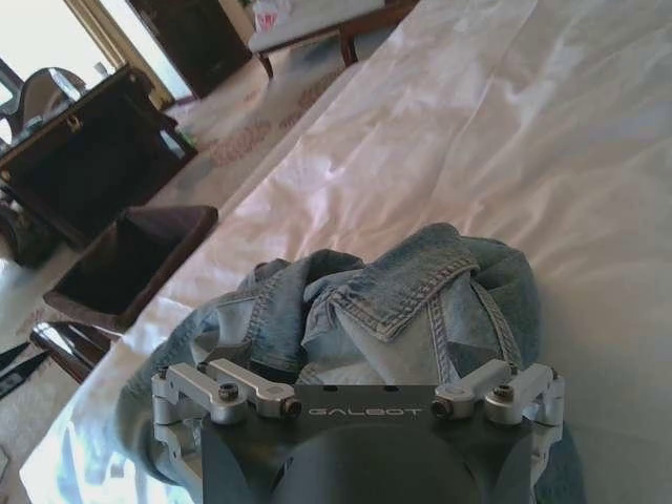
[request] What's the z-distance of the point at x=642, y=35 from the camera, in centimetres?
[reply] 66.3
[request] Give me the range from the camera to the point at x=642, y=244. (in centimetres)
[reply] 43.1
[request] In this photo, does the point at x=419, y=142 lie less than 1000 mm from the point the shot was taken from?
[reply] yes
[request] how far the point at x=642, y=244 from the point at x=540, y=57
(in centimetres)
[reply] 49.2
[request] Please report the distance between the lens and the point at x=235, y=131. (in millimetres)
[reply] 3432
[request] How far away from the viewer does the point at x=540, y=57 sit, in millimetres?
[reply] 762
